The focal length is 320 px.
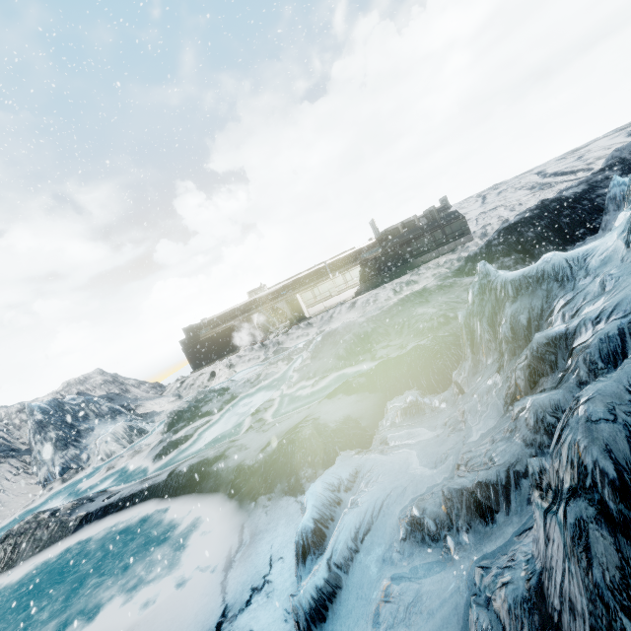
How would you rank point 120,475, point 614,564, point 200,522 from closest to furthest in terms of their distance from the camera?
point 614,564 → point 200,522 → point 120,475

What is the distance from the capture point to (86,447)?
2109 centimetres

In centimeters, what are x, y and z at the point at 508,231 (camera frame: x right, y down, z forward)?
(1202, -526, 1967)

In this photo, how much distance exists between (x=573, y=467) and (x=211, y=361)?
3544 cm

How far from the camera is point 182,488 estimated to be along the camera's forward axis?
10539 mm

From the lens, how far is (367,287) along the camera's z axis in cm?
3247

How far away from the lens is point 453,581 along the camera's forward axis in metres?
3.38

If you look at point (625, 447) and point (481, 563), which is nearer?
point (625, 447)

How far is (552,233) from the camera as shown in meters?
18.0

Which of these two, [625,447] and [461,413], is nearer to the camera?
[625,447]

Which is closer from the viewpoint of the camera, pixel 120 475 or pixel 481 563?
pixel 481 563

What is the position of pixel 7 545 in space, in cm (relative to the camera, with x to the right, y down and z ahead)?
(-1130, 844, 1157)

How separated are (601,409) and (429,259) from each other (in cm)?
3227

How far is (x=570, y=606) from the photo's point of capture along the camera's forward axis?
1.83 m

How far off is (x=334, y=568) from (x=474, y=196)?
207ft

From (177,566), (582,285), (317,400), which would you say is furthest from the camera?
(317,400)

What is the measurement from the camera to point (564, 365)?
11.8 feet

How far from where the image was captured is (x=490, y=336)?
5.25 m

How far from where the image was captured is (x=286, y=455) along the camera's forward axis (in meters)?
8.65

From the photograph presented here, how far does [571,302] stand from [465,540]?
10.4 feet

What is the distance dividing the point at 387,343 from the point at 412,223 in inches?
885

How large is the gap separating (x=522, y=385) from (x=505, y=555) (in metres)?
1.91

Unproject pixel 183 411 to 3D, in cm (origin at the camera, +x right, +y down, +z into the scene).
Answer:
(-792, 578, 1898)
